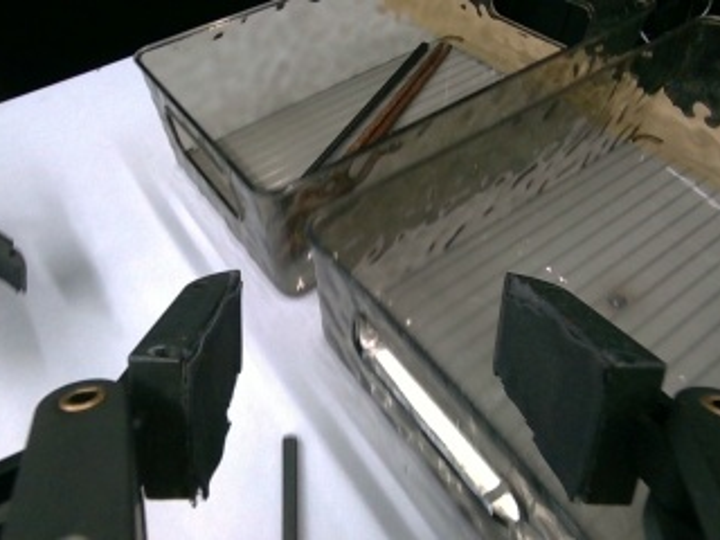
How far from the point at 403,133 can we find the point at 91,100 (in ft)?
0.962

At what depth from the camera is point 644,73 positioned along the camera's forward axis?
0.278 metres

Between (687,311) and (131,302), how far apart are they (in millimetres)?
283

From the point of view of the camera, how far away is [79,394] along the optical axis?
0.063 m

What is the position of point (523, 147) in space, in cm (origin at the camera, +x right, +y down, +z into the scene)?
(8.1, -6.2, 25.2)

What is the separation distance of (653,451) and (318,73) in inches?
13.47

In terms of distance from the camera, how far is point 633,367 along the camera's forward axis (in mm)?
70

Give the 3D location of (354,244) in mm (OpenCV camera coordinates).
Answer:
(-3, -11, 217)

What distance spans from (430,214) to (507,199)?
6.3cm

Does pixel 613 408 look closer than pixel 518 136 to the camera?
Yes

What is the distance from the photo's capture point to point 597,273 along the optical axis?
0.264m

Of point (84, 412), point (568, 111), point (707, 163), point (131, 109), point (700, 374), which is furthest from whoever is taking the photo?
point (131, 109)

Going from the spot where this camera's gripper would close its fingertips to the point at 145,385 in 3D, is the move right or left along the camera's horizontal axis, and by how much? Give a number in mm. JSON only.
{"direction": "left", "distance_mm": 29}

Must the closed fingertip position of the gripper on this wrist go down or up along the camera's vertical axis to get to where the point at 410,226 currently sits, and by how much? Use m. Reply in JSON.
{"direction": "up", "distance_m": 0.028}

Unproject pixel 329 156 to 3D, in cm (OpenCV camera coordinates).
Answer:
(-2.1, -7.5, 32.4)

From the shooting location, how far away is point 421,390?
0.534 ft

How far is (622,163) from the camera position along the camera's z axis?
12.42 inches

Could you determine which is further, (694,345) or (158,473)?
(694,345)

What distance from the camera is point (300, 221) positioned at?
21.3 cm

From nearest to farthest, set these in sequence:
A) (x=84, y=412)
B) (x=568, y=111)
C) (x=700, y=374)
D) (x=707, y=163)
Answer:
1. (x=84, y=412)
2. (x=700, y=374)
3. (x=568, y=111)
4. (x=707, y=163)

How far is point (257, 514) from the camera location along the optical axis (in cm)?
19.3

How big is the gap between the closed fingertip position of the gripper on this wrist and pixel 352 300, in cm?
6.4

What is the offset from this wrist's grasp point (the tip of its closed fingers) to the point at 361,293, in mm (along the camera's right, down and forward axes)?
(0, 1, 53)

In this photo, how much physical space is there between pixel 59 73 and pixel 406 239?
404 millimetres

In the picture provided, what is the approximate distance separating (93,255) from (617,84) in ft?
1.010

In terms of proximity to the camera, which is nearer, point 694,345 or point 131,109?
point 694,345

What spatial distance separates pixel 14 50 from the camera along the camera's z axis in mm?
413
